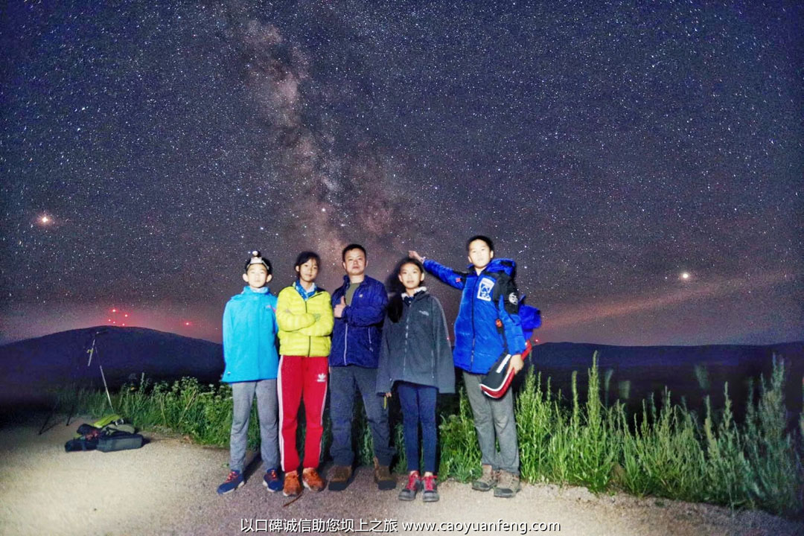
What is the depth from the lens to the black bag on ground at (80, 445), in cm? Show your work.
Edges: (64, 445), (97, 443)
Physical size across the view: about 38.0 cm
Apparent size = sqrt((97 - 64)^2 + (445 - 443)^2) = 33 px
Focal length: about 480 px
Depth = focal length * physical size / apparent size = 480 * 38.0 / 33 = 552.7 cm
